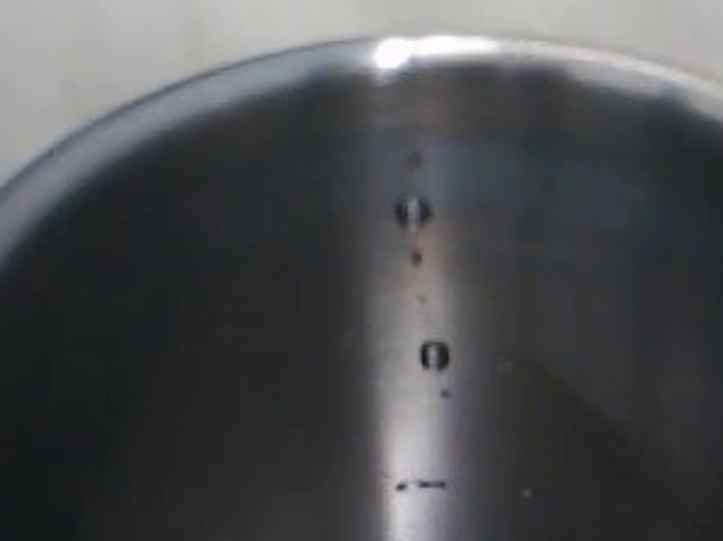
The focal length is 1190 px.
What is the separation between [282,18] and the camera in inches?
11.49

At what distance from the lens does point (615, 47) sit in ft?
0.879

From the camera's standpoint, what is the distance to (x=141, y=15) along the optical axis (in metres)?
0.299

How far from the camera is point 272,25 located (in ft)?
0.951

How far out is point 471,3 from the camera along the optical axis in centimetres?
29.0
